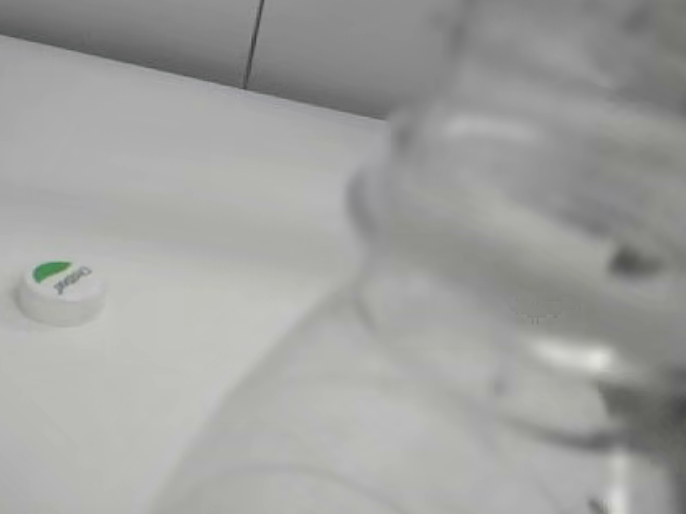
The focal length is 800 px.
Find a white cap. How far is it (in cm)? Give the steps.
Pixel: (57, 292)
Edge pixels: (17, 293), (104, 293)
Apparent size = 104 - 17 = 87 px
Actual size ≈ 3.3 cm
Distance = focal length × actual size / apparent size = 800 × 3.3 / 87 = 30.3 cm
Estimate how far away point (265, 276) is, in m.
0.383
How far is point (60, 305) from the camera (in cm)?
31.2
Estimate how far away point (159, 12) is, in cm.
62.4
